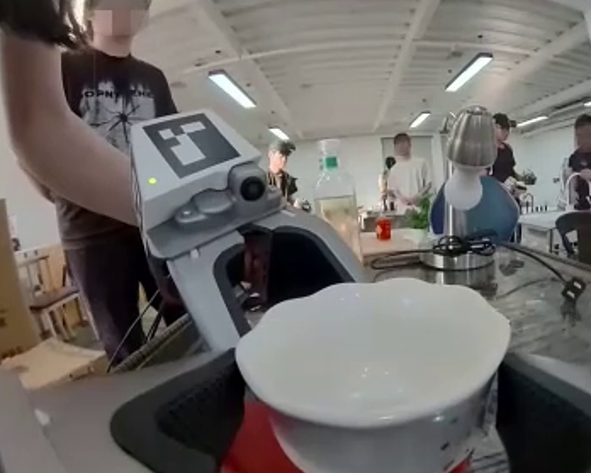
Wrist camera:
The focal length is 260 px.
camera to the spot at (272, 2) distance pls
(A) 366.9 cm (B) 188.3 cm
(B)
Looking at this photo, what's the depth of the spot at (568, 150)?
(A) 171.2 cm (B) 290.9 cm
(B)
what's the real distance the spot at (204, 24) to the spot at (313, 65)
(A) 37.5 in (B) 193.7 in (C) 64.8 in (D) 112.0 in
(C)
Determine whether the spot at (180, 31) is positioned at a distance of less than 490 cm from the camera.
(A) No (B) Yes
(B)
